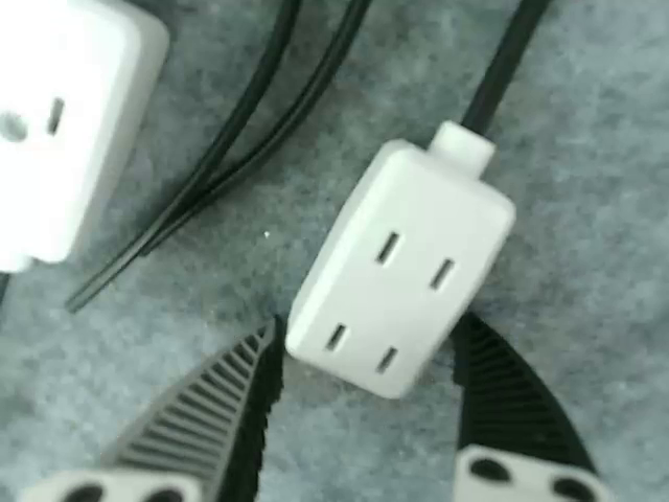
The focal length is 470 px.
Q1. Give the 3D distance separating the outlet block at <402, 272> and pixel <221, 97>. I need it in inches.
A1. 2.1

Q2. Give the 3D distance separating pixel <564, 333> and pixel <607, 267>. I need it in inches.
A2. 0.8

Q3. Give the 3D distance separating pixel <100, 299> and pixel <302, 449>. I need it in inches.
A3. 2.7

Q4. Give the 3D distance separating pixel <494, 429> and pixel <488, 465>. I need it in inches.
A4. 0.4

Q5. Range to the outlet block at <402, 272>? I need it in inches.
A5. 3.9

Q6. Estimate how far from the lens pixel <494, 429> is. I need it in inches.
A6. 3.3

